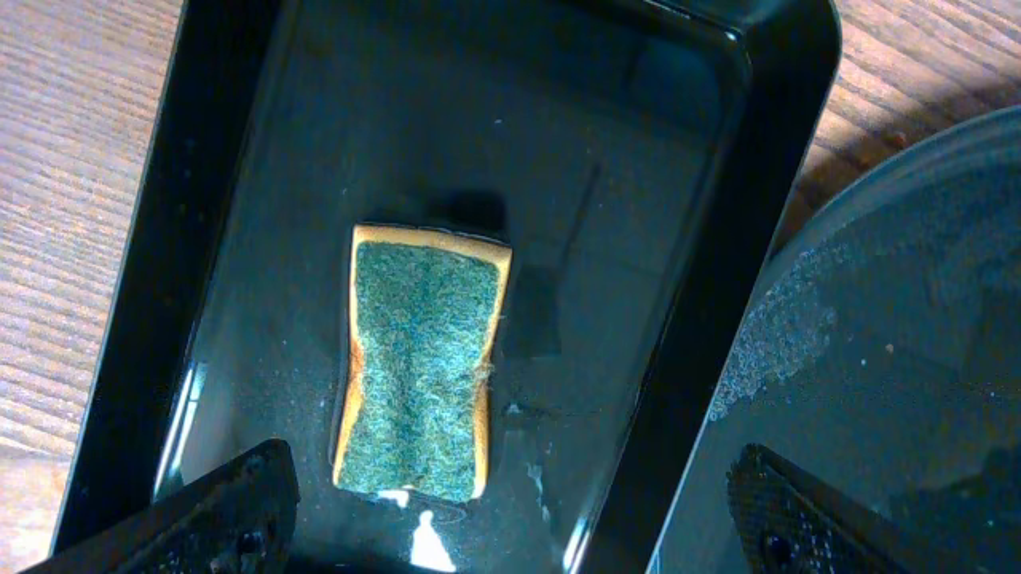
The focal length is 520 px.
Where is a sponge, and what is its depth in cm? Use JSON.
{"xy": [426, 273], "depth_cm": 17.0}
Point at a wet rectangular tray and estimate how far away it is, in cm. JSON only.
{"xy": [583, 129], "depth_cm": 19.5}
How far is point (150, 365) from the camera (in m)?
0.177
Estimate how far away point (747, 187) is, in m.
0.190
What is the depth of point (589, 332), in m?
0.207
